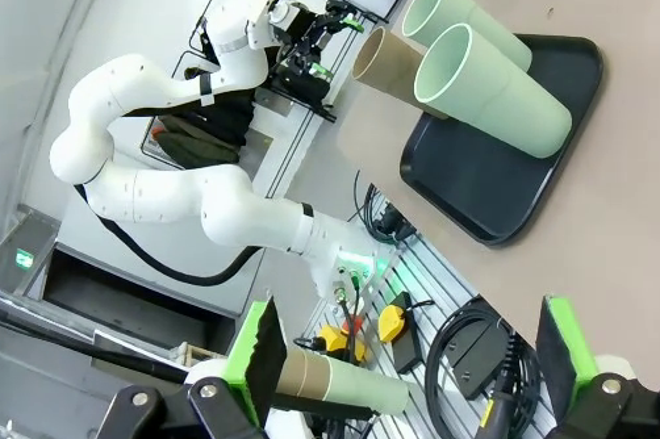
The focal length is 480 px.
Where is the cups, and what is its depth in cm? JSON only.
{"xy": [495, 103], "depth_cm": 44.1}
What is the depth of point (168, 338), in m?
4.677
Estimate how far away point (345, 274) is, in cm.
99.2
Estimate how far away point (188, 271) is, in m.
4.177
